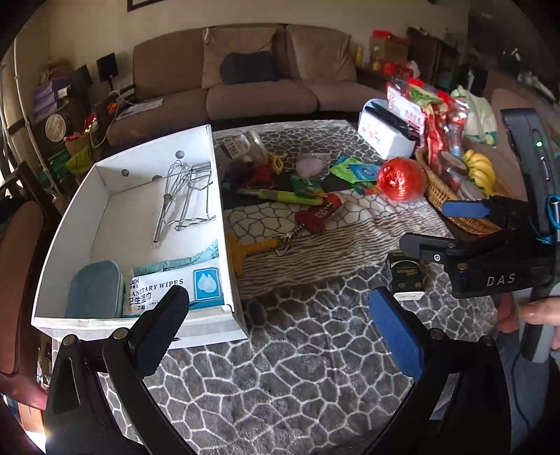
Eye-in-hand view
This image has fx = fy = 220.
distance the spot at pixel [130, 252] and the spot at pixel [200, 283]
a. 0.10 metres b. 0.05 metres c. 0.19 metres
c
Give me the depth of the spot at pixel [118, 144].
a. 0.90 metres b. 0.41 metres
a
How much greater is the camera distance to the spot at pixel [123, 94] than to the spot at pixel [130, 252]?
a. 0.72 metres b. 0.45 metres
a
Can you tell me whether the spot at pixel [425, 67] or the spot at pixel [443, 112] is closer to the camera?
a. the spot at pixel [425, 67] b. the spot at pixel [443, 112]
b
